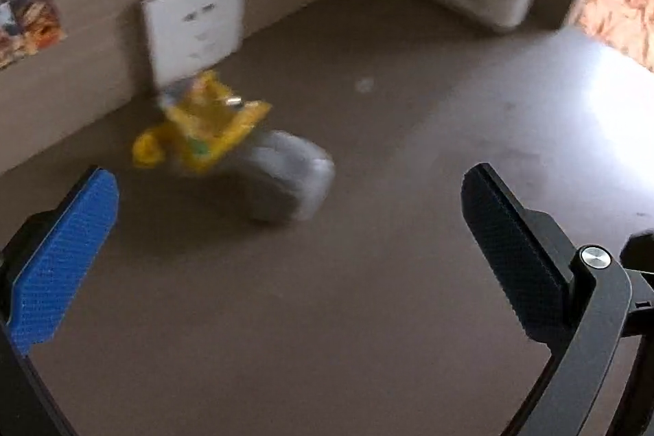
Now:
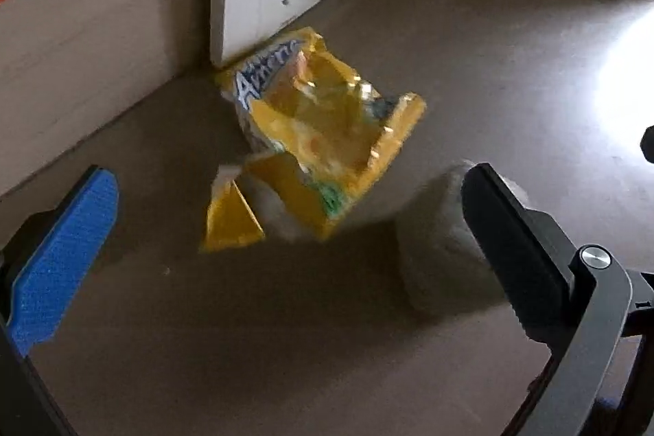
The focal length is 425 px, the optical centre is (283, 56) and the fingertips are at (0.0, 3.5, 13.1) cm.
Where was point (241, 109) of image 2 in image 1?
[168, 112]
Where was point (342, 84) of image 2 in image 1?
[216, 97]
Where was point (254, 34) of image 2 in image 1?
[178, 73]
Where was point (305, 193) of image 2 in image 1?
[191, 151]
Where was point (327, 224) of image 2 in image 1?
[199, 165]
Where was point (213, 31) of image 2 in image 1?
[153, 71]
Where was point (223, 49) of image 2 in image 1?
[159, 80]
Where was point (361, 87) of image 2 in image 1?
[230, 99]
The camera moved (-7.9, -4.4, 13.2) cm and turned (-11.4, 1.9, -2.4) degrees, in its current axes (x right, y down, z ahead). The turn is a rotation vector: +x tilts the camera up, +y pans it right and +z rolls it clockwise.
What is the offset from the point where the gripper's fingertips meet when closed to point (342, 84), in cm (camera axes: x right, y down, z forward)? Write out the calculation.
In image 1: (216, 97)
Lens distortion: small
Without the rotation = (216, 97) rotated by (11.4, -1.9, 2.4) degrees = (201, 9)
Disparity in x = 201 - 342 = -141 px
Pixels from centre = 201 - 283 = -82 px
Depth = (focal length * move right - pixels from centre * move ahead) / disparity = (425 * (-7.9) - (-82) * 13.2) / (-141) = (-3357.5 - (-1082.4)) / (-141) = -2275.1 / (-141) = 16.1 cm
Right of the camera = (x - centre x) * depth / focal length = (342 - 283) * 16.1 / 425 = 2.2 cm
Down from the camera = (y - centre y) * depth / focal length = (84 - 56) * 16.1 / 425 = 1.1 cm
From the fingertips = (right, down, depth) - fingertips = (2.2, 1.1, 16.1) - (0.0, 3.5, 13.1) = (2.2, -2.4, 3.0) cm
Between the fingers? no
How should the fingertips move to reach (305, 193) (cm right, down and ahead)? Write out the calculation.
In image 1: (191, 151)
Lens distortion: small
Without the rotation = (191, 151) rotated by (11.4, -1.9, 2.4) degrees = (176, 61)
Disparity in y = 61 - 193 = -132 px
Pixels from centre = 61 - 56 = 5 px
Depth = (focal length * move down - pixels from centre * move ahead) / disparity = (425 * (-4.4) - 5 * 13.2) / (-132) = (-1870 - 66) / (-132) = -1936 / (-132) = 14.7 cm
Right of the camera ~ 0.8 cm
Down from the camera ~ 4.9 cm
From the fingertips = (right, down, depth) - fingertips = (0.8, 4.9, 14.7) - (0.0, 3.5, 13.1) = (0.8, 1.4, 1.6) cm
Between the fingers? no
